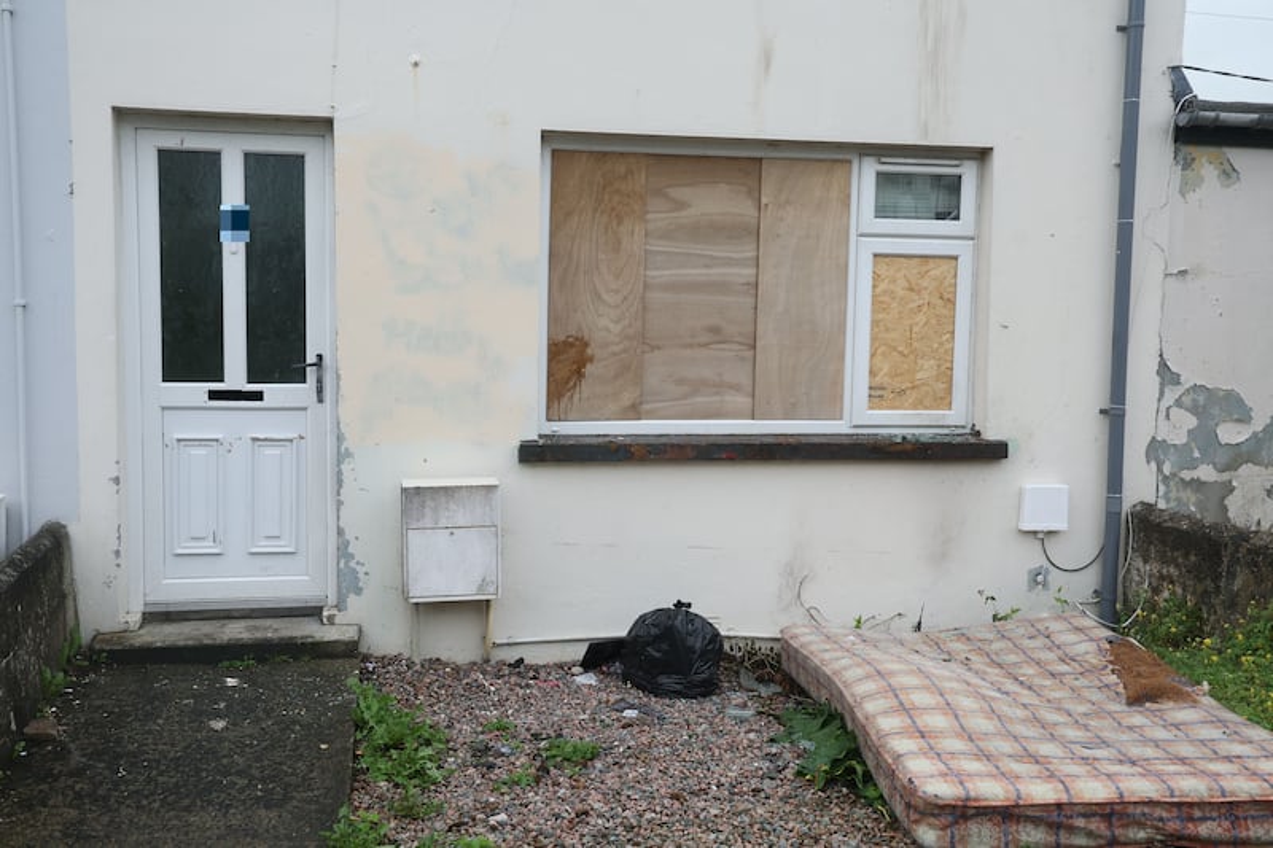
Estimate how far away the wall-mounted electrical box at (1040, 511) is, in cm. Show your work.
Opposite edges: (1019, 508), (1069, 508)
True size ≈ 27.8 cm
Size in the image = 1069 - 1019 = 50 px
Focal length ≈ 1190 px
Depth = focal length × true size / size in the image = 1190 × 27.8 / 50 = 661.6 cm
